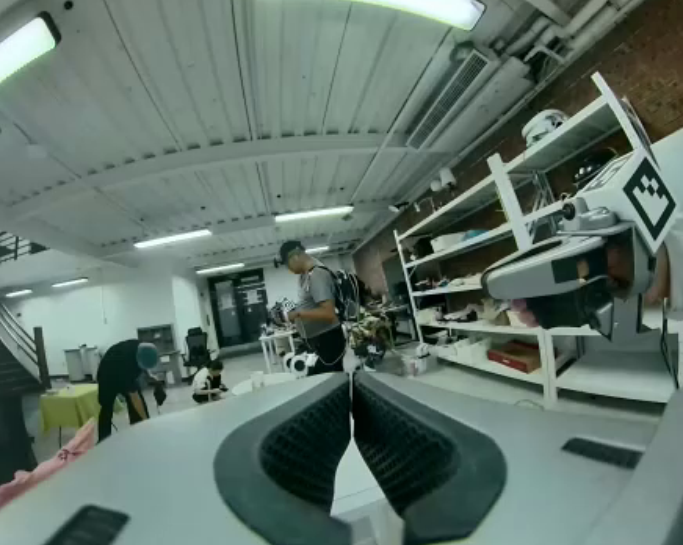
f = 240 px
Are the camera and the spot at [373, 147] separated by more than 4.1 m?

no

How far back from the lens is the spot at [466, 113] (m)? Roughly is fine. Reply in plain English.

From the lens, the spot at [466, 113] is about 2.0 m away.

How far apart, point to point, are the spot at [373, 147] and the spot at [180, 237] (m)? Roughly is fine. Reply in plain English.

The estimated distance from the spot at [180, 237] to the spot at [373, 147] is 3.1 m.

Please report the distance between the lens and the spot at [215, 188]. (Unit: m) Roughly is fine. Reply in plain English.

The spot at [215, 188] has a depth from the camera of 3.1 m.

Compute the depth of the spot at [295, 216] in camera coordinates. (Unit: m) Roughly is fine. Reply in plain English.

From where the picture was taken, the spot at [295, 216] is about 3.8 m away.

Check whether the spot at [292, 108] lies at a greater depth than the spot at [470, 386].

no

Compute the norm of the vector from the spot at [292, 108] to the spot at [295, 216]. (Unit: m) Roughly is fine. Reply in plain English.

As the crow flies, the spot at [292, 108] to the spot at [295, 216] is 1.9 m.

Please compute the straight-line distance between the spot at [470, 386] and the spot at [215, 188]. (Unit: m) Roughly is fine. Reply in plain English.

The spot at [215, 188] lies at a distance from the spot at [470, 386] of about 4.2 m.

